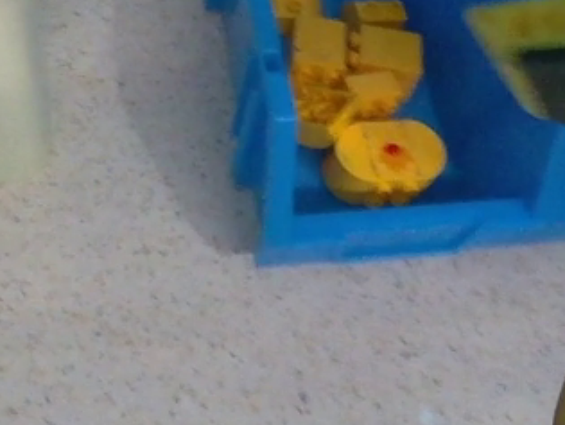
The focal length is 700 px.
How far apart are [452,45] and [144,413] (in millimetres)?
271

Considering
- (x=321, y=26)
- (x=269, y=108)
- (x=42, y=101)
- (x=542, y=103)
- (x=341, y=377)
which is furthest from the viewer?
(x=321, y=26)

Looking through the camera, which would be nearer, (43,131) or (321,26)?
(43,131)

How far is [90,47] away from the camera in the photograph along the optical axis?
438 millimetres

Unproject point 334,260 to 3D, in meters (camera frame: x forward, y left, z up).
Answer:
(0.403, -0.028, -0.026)

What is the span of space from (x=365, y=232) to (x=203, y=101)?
0.464 feet

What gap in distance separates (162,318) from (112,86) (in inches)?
6.01

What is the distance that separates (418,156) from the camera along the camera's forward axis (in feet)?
1.327

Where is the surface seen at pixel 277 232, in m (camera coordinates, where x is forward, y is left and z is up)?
(0.348, 0.003, -0.009)

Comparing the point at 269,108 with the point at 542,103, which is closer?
the point at 542,103

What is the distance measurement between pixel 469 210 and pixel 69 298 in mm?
213

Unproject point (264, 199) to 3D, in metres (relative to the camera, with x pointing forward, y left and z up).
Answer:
(0.338, 0.009, 0.006)

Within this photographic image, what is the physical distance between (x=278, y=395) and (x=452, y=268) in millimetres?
127

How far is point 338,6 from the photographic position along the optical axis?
486 mm

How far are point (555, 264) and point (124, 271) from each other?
0.249 metres

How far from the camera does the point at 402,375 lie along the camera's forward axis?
383mm

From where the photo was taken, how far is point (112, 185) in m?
0.398

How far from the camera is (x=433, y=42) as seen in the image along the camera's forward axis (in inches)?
17.51

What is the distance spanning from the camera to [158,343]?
364mm

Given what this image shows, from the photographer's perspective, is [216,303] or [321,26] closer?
[216,303]

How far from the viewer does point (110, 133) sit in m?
0.412

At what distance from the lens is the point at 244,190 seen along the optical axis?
411mm

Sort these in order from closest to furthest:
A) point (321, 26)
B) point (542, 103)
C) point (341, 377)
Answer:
point (542, 103) < point (341, 377) < point (321, 26)
